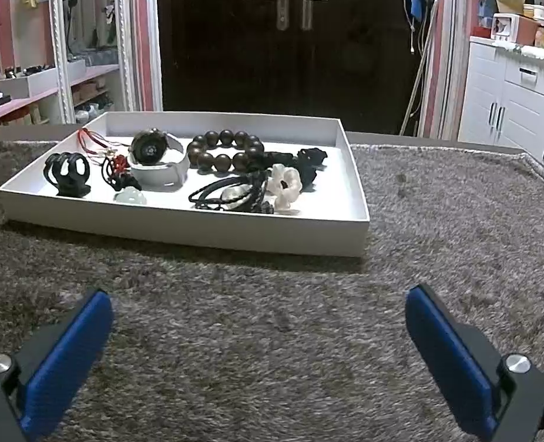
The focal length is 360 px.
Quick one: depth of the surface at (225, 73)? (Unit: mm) 1804 millimeters
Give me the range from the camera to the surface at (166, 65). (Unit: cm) 179.0 centimeters
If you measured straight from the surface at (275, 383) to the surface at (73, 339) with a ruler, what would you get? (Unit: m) 0.123 meters
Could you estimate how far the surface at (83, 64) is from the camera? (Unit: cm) 170.3 centimeters
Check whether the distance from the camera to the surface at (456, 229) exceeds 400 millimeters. no
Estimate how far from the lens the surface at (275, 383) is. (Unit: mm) 178 millimeters
